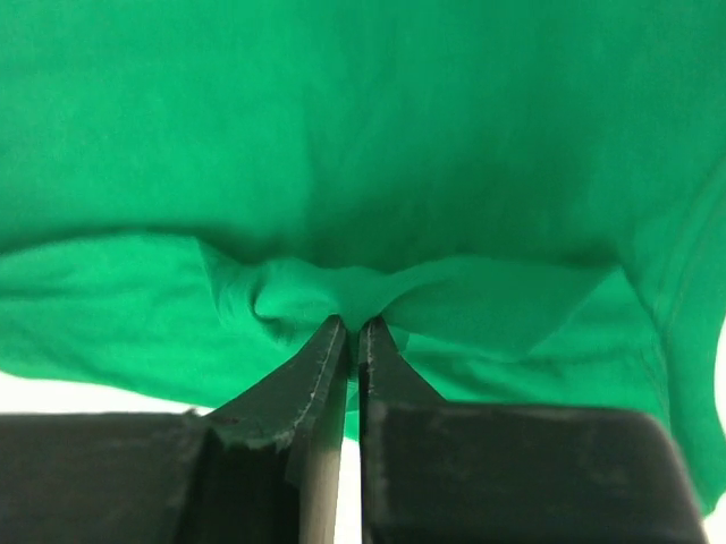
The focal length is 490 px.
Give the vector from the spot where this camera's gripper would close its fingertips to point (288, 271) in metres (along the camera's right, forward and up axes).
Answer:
(-0.030, 0.077, 0.017)

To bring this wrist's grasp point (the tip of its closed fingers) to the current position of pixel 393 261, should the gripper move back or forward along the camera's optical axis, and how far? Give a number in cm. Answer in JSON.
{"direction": "forward", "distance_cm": 7.5}

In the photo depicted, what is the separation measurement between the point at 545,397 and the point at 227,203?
17.8 cm

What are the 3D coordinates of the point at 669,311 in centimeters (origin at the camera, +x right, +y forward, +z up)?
(12.1, 19.0, -1.6)

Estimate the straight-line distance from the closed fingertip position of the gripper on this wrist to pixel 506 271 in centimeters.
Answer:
8.1

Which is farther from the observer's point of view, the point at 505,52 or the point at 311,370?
the point at 505,52

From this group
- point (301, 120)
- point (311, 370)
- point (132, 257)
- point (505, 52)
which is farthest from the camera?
point (132, 257)

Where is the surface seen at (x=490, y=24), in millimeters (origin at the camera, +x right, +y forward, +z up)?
(44, 165, 85)

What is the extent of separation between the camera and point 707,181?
164 millimetres

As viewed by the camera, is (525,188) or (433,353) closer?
(525,188)

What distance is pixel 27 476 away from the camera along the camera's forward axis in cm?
3.2

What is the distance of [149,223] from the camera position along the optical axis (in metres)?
0.269

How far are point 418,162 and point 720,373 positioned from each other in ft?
0.494

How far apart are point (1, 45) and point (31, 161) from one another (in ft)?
0.202

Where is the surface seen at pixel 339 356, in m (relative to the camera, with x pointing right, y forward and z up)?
(-0.005, 0.116, -0.020)

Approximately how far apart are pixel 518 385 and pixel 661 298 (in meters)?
0.071

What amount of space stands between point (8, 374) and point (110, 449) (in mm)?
454

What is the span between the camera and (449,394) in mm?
235

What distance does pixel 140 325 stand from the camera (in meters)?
0.302

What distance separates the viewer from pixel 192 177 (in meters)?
0.243

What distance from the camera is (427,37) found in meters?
0.175

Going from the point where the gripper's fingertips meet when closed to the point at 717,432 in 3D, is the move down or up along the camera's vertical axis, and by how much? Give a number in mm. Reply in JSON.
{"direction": "down", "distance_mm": 52}

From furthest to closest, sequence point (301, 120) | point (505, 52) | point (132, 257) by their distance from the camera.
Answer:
point (132, 257) → point (301, 120) → point (505, 52)

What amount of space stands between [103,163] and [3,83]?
69 millimetres

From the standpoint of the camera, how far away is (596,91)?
16.3 centimetres

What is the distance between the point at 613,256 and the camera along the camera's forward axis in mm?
187

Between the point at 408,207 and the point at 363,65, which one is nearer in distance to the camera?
the point at 363,65
